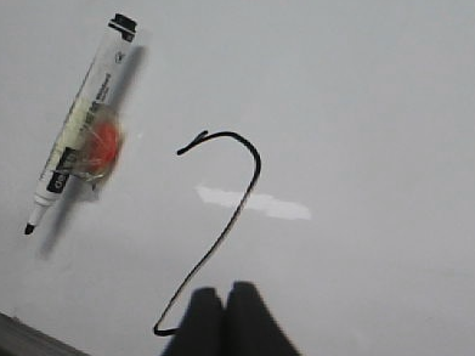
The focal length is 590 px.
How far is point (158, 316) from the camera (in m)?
0.31
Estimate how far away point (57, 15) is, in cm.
41.3
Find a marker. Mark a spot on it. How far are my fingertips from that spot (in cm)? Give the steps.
Where the fingertips would meet: pixel (229, 329), depth ≈ 11.7 cm
Marker: pixel (101, 78), depth ≈ 33.7 cm
Forward = object depth - fingertip depth = 33.7 - 11.7 = 22.0 cm
Right of the fingertips ≈ -7.1 cm
Down from the fingertips ≈ -8.3 cm
Distance = √(forward² + right² + down²) = √(22.0² + (-7.1)² + (-8.3)²) = 24.6 cm
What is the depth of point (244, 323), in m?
0.10
